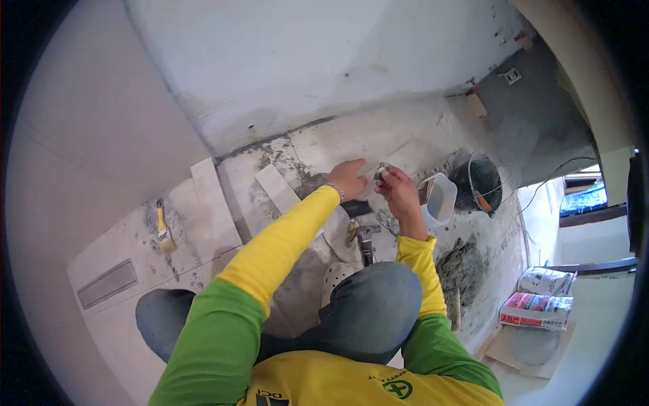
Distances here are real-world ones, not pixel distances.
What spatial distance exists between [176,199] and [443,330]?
32.14 inches

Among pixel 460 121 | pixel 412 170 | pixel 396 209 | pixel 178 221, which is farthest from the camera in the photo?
pixel 460 121

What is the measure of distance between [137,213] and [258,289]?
2.196 feet

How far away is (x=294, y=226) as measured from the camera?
12.83 inches

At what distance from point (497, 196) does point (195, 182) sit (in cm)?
116.9

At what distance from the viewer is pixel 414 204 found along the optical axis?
0.411 metres

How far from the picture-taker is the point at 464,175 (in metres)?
0.687

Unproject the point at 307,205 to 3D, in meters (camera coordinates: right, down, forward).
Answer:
(-0.031, 0.002, 0.354)

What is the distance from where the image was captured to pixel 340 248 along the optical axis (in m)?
0.674

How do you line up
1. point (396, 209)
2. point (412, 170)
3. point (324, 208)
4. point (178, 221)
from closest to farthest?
point (324, 208) → point (396, 209) → point (178, 221) → point (412, 170)

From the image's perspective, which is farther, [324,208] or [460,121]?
[460,121]

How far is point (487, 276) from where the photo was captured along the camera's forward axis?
2.622 feet

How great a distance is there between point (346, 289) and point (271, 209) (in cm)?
41.1

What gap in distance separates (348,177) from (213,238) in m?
0.431

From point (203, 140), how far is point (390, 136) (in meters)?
0.690

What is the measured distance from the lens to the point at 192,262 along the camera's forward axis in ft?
1.866

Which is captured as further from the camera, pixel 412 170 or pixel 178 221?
pixel 412 170

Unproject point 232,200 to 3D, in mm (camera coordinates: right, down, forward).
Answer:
(-308, -15, 641)

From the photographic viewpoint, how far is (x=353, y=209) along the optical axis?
24.55 inches

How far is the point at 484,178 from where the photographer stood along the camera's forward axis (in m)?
0.741

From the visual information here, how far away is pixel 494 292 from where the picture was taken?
81.3 cm

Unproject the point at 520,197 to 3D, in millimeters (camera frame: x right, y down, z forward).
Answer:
(1390, -49, 1005)
